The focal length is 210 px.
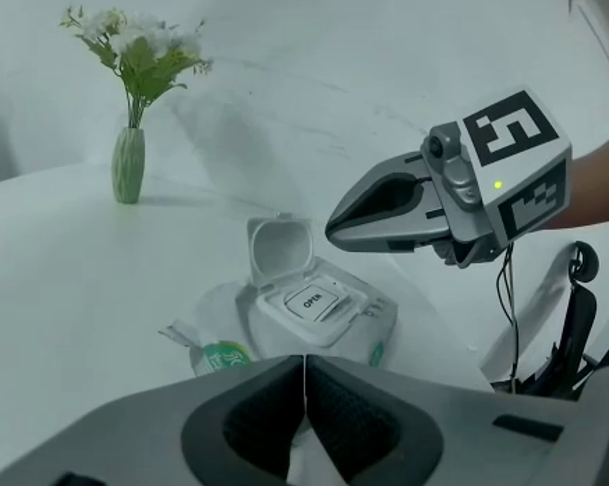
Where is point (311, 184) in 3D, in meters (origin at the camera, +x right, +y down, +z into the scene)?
(0.018, -0.150, 0.528)

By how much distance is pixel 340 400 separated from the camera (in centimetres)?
7.0

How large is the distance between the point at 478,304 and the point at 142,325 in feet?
3.516

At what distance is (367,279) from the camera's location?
1.140 ft

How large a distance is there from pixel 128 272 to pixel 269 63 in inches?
20.67

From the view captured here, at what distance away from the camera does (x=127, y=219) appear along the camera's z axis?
0.273 m

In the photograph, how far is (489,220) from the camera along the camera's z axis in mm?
110

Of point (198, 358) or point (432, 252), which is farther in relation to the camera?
point (432, 252)

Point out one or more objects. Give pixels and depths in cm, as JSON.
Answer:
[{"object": "white wet wipes pack", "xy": [317, 305], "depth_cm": 15.9}]

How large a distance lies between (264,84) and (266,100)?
0.043 meters

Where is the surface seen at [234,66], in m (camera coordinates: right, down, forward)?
(-0.167, -0.429, 0.415)

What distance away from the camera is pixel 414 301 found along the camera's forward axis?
33.5 centimetres

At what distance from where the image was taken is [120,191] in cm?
29.7

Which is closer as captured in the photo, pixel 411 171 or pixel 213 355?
pixel 213 355

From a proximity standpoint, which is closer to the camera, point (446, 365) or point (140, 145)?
point (446, 365)

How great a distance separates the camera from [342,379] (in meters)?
0.078

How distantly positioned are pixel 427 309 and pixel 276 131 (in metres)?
0.501

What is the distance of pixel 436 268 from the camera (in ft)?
2.106
